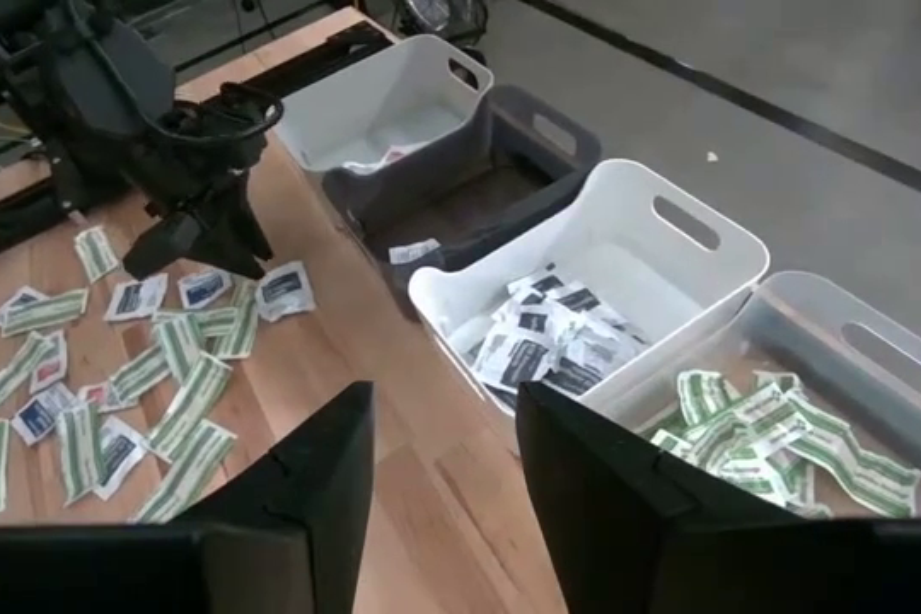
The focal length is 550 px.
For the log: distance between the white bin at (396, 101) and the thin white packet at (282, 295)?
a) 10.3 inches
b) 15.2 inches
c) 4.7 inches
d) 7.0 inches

a

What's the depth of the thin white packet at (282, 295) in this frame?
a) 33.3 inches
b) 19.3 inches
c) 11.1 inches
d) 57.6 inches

b

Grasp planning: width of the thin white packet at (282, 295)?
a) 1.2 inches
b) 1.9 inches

b

